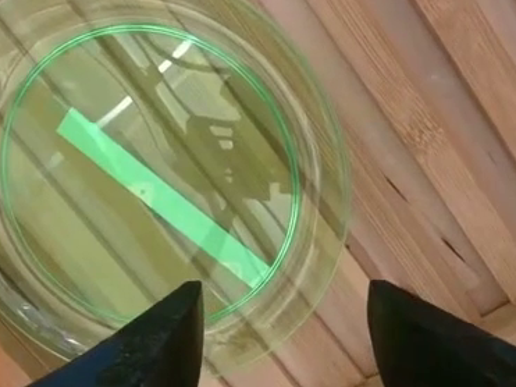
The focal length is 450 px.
Q: gripper-frame offset to the translucent green plate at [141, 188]? In cm, please. Reply in plain English.
A: From the current fingertip position, the translucent green plate is reached by moving 4.9 cm left, 1.0 cm up and 5.8 cm forward.
